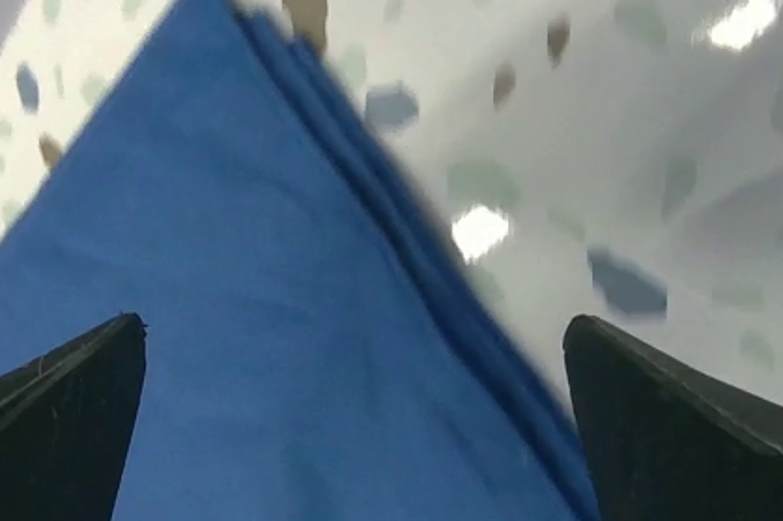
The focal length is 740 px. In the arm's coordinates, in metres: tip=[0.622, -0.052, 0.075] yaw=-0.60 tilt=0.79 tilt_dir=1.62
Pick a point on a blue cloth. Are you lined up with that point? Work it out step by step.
Blue cloth: at (355, 505)
Spot straight below the gripper: (462, 268)
Gap right in the image ≈ -0.034 m
Gap up in the image ≈ -0.086 m
Image right, in the arm's axes = (cos(yaw), sin(yaw)) = (cos(-0.60), sin(-0.60)) = (0.825, -0.565)
Image up, in the arm's axes = (-sin(yaw), cos(yaw)) = (0.565, 0.825)
Move = gap right * image right + gap up * image up = -0.034 * (0.825, -0.565) + (-0.086) * (0.565, 0.825) = (-0.077, -0.052) m
Target = tip + move = (0.622, -0.052) + (-0.077, -0.052) = (0.545, -0.104) m
Distance to move = sqrt((-0.077)^2 + (-0.052)^2) = 0.093 m
Lined up (within 0.02 m)? 0.093 >= 0.02, so no
